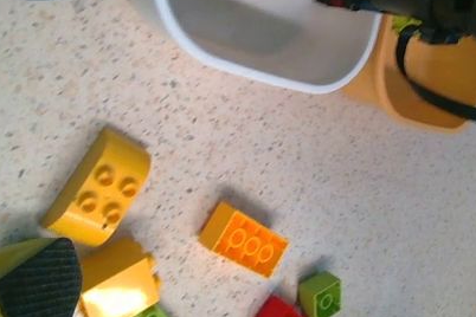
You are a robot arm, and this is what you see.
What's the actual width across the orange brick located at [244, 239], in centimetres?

Approximately 3.1 cm

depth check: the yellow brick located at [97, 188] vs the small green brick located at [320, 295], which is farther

The small green brick

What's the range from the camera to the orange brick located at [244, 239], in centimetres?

Approximately 32.0 cm

